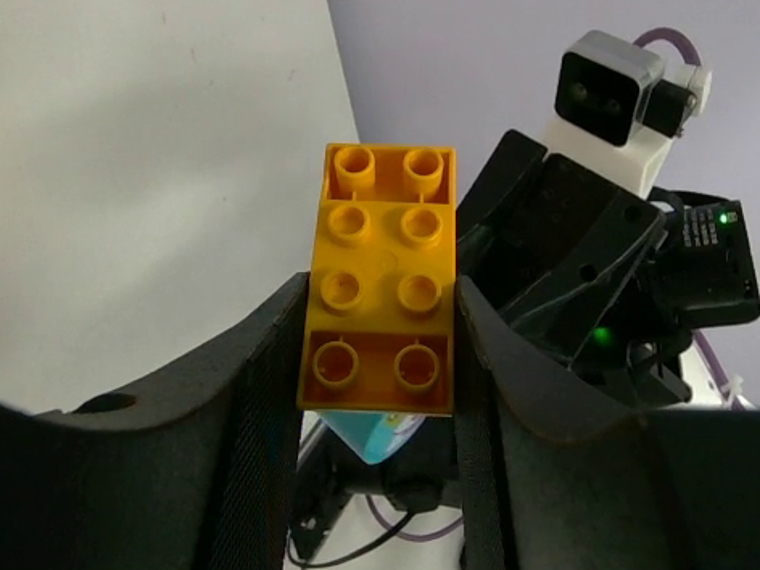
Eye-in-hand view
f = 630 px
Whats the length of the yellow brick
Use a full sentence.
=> At full length, the yellow brick measures close to 6.0 centimetres.
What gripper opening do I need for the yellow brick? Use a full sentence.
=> To fit around the yellow brick, the fingers should spread 3.1 centimetres.
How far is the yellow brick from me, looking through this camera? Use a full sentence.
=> The distance between the lens and the yellow brick is 13.4 centimetres.
